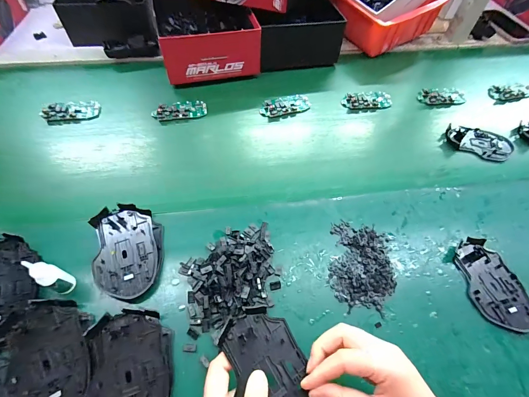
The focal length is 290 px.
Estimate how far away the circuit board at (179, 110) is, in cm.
53.3
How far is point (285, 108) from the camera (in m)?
0.55
